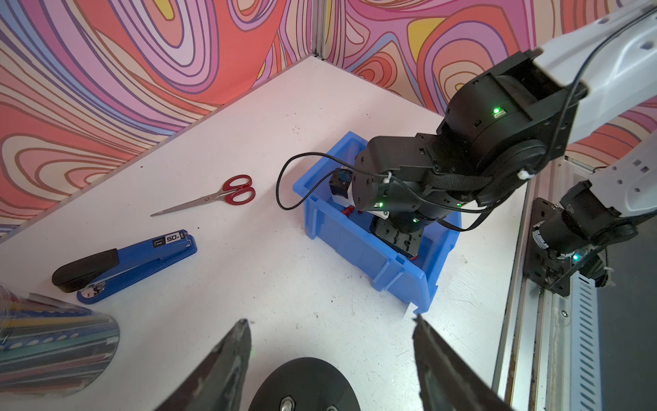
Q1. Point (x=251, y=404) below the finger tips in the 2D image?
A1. Yes.

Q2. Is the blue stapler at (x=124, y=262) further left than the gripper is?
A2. yes

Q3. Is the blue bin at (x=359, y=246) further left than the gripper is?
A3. no

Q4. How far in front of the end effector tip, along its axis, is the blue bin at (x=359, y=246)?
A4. The blue bin at (x=359, y=246): 0.201 m.

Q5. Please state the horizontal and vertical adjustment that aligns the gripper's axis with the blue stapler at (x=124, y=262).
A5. Shift 0.281 m left and 0.122 m down.

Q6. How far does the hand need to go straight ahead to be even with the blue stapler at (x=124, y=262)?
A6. About 0.183 m along the axis.

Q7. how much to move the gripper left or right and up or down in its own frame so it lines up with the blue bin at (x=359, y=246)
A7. Go 0.041 m right and 0.110 m down.

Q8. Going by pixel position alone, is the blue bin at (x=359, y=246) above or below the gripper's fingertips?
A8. In the 2D image, the blue bin at (x=359, y=246) is above the gripper's fingertips.

